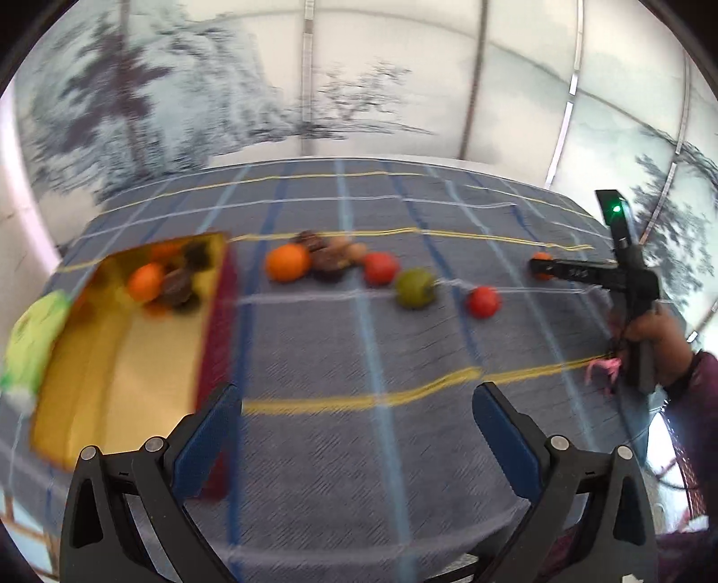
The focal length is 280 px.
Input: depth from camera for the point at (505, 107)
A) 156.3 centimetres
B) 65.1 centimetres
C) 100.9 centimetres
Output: B)
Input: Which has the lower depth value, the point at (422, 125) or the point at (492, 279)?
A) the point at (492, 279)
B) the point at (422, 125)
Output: A)
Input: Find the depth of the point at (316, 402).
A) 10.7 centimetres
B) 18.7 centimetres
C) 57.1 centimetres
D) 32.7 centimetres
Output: B)
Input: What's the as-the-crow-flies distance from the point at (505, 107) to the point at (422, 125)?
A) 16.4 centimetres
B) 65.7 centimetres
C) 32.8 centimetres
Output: C)
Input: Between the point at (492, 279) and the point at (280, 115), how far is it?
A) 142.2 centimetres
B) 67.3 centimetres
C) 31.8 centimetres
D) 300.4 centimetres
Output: B)
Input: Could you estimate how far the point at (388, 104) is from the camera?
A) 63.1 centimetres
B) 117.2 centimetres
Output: A)
